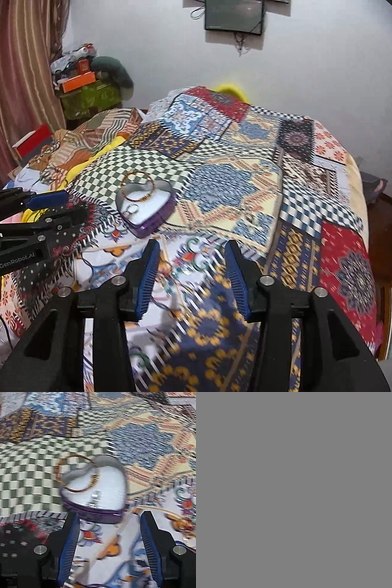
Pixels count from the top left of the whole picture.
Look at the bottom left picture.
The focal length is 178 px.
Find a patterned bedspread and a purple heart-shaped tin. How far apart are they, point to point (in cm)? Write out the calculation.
Patterned bedspread: pixel (168, 447), depth ≈ 31.2 cm
Purple heart-shaped tin: pixel (110, 509), depth ≈ 21.2 cm
Gap across the image ≈ 13.9 cm
Depth gap = 31.2 − 21.2 = 10.0 cm
Distance = √(gap across the image² + depth gap²) = √(13.9² + 10.0²) = 17.1 cm
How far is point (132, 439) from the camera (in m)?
0.330
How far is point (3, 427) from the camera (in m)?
0.427
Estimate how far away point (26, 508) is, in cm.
23.4
